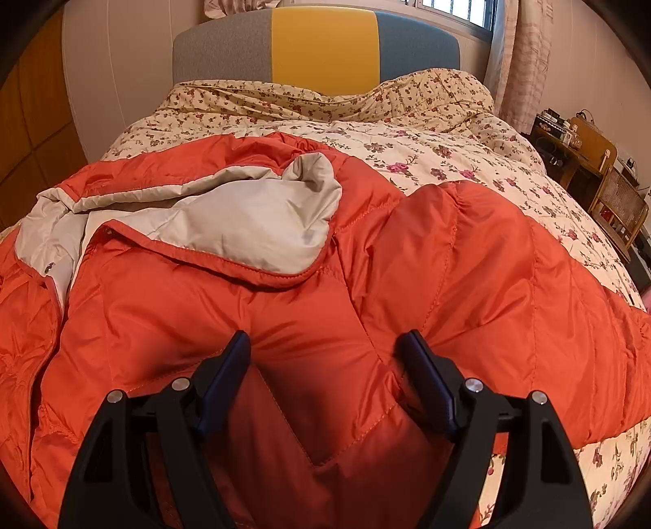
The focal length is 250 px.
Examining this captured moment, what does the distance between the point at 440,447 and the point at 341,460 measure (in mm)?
35

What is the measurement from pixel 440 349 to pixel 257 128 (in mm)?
524

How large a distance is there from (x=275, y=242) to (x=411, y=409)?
96 mm

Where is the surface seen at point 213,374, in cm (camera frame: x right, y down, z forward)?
(-3.8, 3.5, 7.4)

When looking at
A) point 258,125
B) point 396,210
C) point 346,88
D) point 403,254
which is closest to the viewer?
point 403,254

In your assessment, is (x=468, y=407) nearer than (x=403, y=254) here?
Yes

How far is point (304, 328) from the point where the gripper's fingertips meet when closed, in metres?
0.030

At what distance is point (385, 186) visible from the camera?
0.175 metres

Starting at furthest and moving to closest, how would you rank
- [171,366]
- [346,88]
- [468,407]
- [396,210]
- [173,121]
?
1. [346,88]
2. [173,121]
3. [396,210]
4. [171,366]
5. [468,407]

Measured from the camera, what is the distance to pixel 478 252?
0.360 feet

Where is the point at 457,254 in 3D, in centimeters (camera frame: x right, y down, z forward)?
(6.7, -0.9, 11.3)

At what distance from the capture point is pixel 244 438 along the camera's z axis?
7.5 cm

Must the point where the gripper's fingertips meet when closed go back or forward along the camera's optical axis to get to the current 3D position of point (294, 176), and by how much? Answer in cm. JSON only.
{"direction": "forward", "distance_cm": 2.8}

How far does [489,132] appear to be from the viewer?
0.617 meters

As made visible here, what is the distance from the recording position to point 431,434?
0.071m

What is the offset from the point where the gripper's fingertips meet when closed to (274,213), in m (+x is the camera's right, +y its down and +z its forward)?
(-0.028, -0.068, 0.001)

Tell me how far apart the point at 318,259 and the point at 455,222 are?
7.8 centimetres

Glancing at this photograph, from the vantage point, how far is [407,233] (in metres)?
0.126

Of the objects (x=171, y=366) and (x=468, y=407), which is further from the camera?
(x=171, y=366)

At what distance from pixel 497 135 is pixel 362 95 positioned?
1.529 feet

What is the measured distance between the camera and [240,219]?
0.124 meters

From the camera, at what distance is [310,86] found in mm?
670

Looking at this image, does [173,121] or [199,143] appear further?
[173,121]

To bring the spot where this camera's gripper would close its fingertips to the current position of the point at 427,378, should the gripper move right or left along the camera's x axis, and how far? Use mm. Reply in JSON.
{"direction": "right", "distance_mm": 35}

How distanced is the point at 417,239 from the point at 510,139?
2.634ft

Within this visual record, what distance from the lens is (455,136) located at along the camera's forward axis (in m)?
0.517

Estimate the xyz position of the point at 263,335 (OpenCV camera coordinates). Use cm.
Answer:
(-2.7, 2.8, 10.5)
